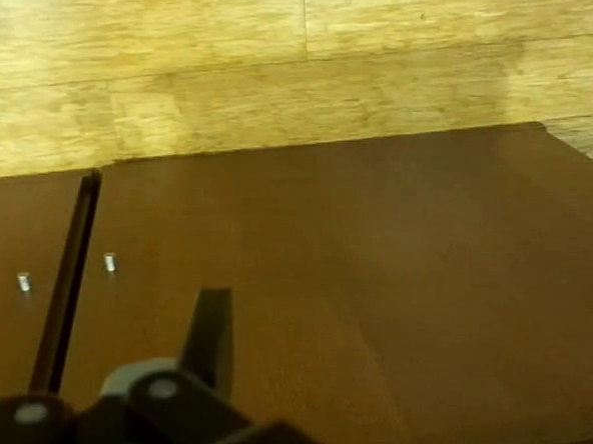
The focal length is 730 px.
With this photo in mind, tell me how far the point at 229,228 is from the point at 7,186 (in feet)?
1.328

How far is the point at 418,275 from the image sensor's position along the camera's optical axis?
0.757m

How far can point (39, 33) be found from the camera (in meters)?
1.049

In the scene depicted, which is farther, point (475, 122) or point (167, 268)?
point (475, 122)

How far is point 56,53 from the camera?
1063mm

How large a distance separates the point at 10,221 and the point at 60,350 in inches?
13.51

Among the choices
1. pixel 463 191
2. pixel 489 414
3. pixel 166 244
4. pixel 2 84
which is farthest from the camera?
pixel 2 84

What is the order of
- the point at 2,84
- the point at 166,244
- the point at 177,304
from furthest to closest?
the point at 2,84, the point at 166,244, the point at 177,304

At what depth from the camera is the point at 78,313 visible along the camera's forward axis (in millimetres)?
725

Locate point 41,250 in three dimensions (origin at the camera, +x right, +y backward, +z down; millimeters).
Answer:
(-306, -881, 34)

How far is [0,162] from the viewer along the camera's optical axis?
3.660 ft

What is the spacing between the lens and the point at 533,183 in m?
0.966

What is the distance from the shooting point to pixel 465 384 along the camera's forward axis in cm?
59.2

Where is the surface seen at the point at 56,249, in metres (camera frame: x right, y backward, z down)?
(-0.289, -0.884, 0.033)

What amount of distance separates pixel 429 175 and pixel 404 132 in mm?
190

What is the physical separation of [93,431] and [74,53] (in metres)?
1.035

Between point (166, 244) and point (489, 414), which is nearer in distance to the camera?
point (489, 414)

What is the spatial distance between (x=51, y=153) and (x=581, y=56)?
84.4 cm

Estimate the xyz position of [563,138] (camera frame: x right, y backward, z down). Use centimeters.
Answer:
(44.6, -123.1, -14.0)

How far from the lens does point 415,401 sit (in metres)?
0.574

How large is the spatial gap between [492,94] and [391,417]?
75.7 cm

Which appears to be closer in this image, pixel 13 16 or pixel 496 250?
pixel 496 250

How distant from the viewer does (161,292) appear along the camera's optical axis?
75.3 cm
